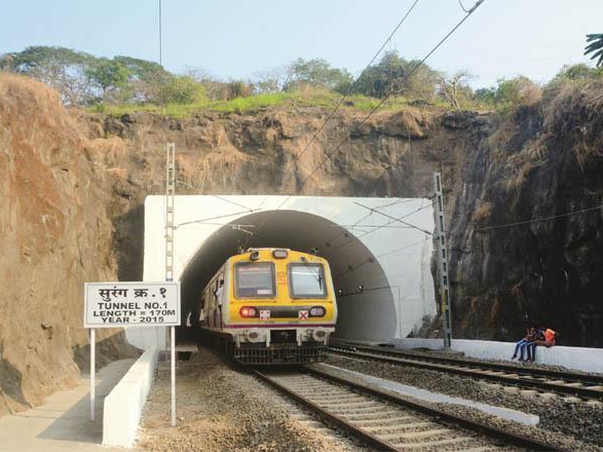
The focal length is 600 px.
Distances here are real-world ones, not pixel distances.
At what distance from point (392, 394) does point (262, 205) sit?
536 inches

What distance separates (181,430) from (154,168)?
774 inches

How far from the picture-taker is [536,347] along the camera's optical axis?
1381 centimetres

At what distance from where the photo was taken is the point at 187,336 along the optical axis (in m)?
37.9

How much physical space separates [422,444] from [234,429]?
226cm

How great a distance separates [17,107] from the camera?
13.2 metres

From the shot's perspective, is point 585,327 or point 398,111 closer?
point 585,327

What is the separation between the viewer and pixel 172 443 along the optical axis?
22.3 ft

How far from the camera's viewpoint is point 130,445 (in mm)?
6616

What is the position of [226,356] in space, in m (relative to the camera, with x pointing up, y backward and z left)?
(-3.96, -18.10, 2.26)

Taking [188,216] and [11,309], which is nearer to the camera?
[11,309]

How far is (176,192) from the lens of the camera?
25.3 m

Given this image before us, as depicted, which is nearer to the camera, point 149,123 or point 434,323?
point 434,323

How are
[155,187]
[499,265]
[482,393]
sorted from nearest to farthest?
[482,393], [499,265], [155,187]

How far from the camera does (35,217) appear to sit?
12.2 m

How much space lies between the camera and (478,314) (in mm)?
21301

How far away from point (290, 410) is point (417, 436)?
246cm

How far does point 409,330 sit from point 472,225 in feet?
15.3

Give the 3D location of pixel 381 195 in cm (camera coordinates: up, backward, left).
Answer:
(134, -2636, -353)

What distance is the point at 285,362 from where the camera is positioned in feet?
45.6

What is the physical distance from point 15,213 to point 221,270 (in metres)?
6.25

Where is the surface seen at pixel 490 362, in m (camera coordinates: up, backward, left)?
(-3.18, -13.93, -4.41)

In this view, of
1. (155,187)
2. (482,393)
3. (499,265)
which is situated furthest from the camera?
(155,187)
